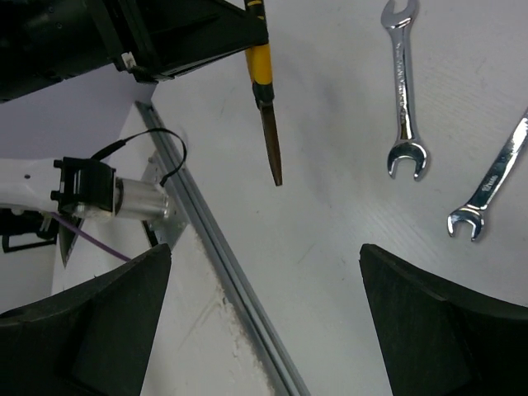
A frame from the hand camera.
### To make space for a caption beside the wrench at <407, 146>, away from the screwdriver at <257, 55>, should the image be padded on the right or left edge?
right

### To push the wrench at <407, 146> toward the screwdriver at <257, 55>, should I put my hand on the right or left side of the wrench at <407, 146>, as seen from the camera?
right

